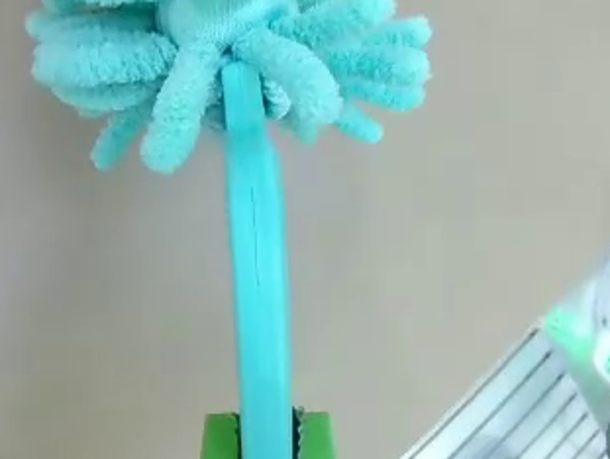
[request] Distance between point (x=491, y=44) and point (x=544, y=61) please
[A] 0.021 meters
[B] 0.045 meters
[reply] [B] 0.045 meters
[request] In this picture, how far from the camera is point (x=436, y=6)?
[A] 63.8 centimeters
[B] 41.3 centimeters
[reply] [B] 41.3 centimeters
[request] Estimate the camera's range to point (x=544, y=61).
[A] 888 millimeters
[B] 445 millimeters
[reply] [B] 445 millimeters
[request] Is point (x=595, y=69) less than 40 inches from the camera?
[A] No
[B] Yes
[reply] [B] Yes
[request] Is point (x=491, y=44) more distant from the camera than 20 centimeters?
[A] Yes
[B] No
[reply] [A] Yes
